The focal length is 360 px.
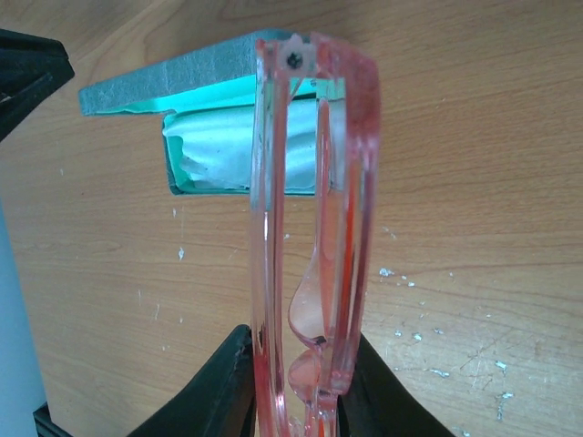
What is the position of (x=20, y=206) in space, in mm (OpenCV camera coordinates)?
(-398, -16, 518)

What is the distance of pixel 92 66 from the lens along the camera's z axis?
1.154 feet

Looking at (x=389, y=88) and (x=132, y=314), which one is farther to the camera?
(x=132, y=314)

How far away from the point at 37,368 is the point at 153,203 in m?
0.538

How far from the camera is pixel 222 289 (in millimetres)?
308

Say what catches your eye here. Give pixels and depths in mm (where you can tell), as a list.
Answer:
- case (182, 73): 174 mm
- light blue cloth (219, 155): 273 mm
- sunglasses (314, 182)

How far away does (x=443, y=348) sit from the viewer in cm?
21.0

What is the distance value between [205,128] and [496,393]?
251 millimetres

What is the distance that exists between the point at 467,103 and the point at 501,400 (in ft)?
0.537

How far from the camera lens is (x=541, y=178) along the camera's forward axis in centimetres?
16.9

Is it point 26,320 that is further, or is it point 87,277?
point 26,320

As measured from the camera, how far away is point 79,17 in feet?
1.144

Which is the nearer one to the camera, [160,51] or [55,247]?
[160,51]

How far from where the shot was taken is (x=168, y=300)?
35.5 centimetres

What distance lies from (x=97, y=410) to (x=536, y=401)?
1.787 feet

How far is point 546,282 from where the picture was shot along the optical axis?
17.5 centimetres

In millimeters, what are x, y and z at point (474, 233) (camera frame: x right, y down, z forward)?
(98, 9, 189)

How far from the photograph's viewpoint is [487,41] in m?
0.170
